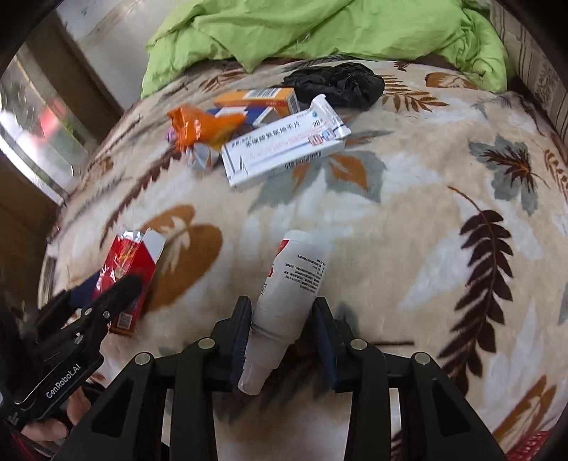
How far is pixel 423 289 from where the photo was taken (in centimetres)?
11.6

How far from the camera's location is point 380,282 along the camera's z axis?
128mm

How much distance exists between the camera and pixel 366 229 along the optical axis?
148 millimetres

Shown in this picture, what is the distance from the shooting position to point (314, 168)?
190mm

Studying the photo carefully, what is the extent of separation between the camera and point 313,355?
0.116 m

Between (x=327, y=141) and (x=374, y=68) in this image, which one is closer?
(x=327, y=141)

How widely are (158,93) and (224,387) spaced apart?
75.1cm

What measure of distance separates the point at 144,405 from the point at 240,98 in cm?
27.6

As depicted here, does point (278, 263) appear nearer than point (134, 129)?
Yes

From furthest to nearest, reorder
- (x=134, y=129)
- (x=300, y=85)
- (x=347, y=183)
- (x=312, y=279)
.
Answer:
(x=134, y=129) → (x=300, y=85) → (x=347, y=183) → (x=312, y=279)

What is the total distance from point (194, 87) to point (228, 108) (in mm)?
310

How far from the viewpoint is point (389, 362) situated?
0.066 meters

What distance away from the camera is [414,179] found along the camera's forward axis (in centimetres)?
15.7

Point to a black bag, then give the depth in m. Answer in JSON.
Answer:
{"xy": [337, 85], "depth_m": 0.195}

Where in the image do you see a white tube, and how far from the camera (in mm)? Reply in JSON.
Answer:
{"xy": [288, 294], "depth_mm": 106}

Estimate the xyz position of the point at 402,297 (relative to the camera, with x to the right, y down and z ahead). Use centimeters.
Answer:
(7.7, 3.3, 11.9)

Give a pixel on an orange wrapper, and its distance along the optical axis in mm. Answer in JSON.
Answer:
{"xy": [199, 128], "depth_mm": 176}

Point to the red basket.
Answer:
(533, 443)

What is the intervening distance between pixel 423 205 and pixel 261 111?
184 millimetres

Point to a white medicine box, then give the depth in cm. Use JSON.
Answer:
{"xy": [284, 149], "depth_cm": 18.7}

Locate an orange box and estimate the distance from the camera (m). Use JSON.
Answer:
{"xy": [259, 98], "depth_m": 0.198}

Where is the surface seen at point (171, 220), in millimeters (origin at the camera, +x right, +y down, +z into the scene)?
(-110, -24, 200)

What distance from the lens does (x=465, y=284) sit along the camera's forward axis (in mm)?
107
